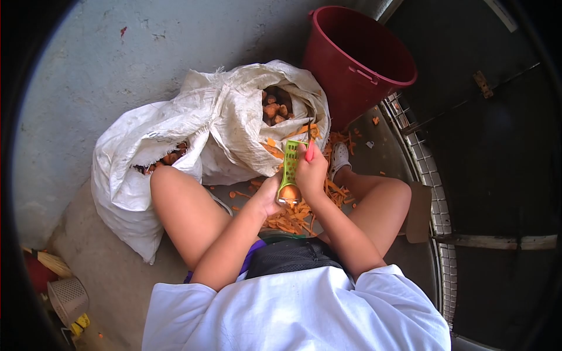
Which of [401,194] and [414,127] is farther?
[414,127]

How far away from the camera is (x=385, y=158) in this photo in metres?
0.972

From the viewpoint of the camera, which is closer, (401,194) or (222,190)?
(401,194)

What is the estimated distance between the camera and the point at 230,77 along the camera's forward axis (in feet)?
1.618

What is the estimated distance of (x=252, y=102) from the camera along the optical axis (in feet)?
1.645

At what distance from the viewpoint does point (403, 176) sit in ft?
3.281

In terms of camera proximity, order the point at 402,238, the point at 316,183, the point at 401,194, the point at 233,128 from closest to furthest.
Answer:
the point at 316,183
the point at 401,194
the point at 233,128
the point at 402,238

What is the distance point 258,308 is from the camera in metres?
0.195

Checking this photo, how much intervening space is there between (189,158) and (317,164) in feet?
1.136

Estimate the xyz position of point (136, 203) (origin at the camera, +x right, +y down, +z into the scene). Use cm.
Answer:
(-43.0, 6.5, 37.5)

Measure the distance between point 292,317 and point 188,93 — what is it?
2.111 ft

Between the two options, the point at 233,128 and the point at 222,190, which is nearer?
the point at 233,128

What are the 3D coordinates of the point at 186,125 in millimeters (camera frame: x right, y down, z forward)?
(-292, -158, 441)

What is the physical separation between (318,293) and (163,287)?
26.7cm

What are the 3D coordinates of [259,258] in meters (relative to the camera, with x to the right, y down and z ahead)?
(-0.060, 0.158, 0.341)

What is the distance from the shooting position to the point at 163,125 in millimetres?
411

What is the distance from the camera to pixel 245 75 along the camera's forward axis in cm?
52.5

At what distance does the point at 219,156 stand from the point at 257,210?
13.30 inches

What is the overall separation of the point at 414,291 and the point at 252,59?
1087mm

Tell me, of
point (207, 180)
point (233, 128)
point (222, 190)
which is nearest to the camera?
point (233, 128)

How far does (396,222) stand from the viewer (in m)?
0.397

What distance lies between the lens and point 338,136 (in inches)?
35.71

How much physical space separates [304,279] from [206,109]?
514 mm
